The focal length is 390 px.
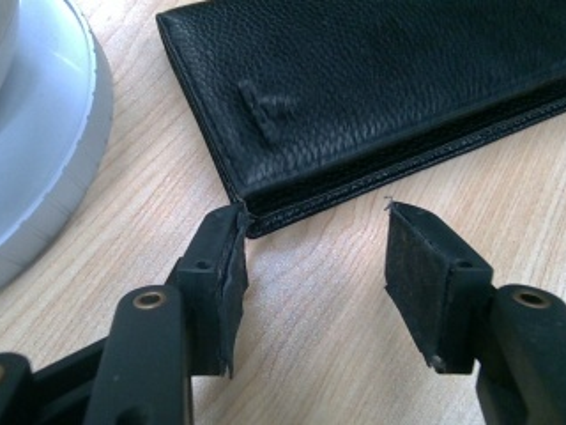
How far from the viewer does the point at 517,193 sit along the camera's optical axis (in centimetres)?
13.9

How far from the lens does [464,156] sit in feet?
0.473

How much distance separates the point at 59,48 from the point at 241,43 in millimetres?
67

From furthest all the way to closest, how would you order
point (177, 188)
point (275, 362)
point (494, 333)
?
point (177, 188) → point (275, 362) → point (494, 333)

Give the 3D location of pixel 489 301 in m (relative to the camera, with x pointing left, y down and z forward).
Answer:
(-0.038, 0.016, 0.071)

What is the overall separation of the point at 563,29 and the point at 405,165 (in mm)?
83

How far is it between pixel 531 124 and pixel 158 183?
143 millimetres

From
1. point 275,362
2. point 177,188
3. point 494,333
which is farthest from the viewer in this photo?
point 177,188

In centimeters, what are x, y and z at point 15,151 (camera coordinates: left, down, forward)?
(8.6, -2.0, 12.1)

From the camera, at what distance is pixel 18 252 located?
11.4 centimetres

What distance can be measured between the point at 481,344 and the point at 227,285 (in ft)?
0.163

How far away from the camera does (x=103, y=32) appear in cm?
16.0

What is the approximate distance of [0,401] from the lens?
0.159ft

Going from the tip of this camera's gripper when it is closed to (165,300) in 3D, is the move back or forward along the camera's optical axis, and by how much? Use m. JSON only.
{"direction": "back", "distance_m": 0.047}

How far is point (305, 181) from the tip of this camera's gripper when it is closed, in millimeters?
20

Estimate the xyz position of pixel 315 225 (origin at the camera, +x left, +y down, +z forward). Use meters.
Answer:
(-0.011, 0.004, 0.130)

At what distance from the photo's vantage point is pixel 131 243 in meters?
0.125

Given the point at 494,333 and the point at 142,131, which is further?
the point at 142,131

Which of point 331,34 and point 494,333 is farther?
point 331,34

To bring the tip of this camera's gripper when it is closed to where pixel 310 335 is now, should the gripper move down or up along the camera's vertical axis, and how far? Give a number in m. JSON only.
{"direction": "down", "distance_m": 0.030}

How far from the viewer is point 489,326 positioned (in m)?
0.070

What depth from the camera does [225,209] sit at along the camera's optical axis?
9.5 cm

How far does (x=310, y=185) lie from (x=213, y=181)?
3.5cm

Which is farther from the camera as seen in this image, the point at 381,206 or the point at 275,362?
the point at 381,206

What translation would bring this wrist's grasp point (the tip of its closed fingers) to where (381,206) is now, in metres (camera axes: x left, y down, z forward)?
(-0.026, -0.010, 0.021)

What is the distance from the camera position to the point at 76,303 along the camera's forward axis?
116 millimetres

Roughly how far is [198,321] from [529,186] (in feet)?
0.425
